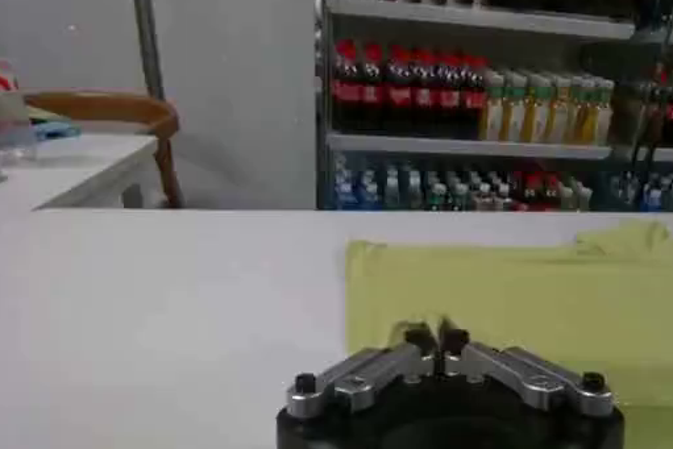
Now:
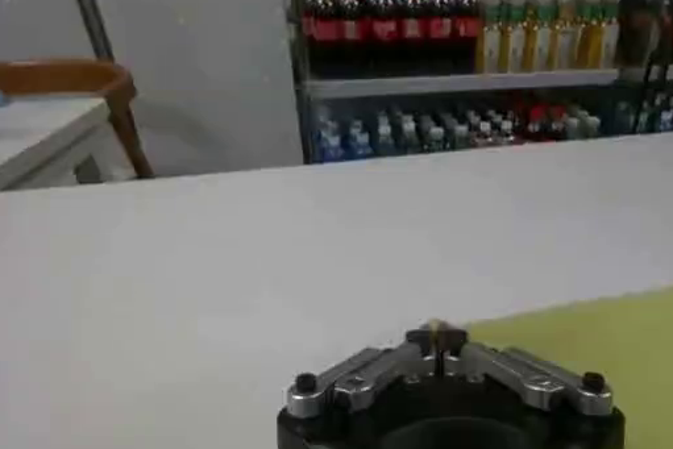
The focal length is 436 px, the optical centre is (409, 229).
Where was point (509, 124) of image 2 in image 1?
[506, 187]
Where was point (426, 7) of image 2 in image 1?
[438, 80]
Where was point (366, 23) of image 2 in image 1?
[384, 88]
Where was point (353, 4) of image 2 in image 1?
[375, 72]
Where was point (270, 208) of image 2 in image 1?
[275, 243]
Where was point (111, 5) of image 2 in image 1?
[168, 52]
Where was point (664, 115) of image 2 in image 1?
[653, 192]
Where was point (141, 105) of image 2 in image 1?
[180, 138]
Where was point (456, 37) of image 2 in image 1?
[463, 107]
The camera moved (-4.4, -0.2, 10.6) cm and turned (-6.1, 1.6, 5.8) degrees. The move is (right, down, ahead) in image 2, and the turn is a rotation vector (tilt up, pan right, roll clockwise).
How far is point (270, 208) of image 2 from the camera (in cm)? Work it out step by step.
Match in image 1: (275, 243)
Lens distortion: small
With the camera's turn undone = (275, 243) rotated by (6.1, -1.6, -5.8) degrees = (261, 211)
Parallax in x = 261 - 270 = -9 px, too small to triangulate
Depth ≈ 36.9 cm
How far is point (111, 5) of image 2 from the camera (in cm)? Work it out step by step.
Match in image 1: (168, 52)
Lens distortion: small
With the camera's turn undone = (168, 52) rotated by (6.1, -1.6, -5.8) degrees = (119, 20)
Parallax in y = 20 - 5 = 15 px
Pixels from centre = 20 - 229 = -209 px
Depth = (focal length × move down - pixels from centre × move ahead) / parallax = (436 × (-0.2) - (-209) × 10.6) / 15 = (-87.2 - (-2215.4)) / 15 = 2128.2 / 15 = 141.9 cm
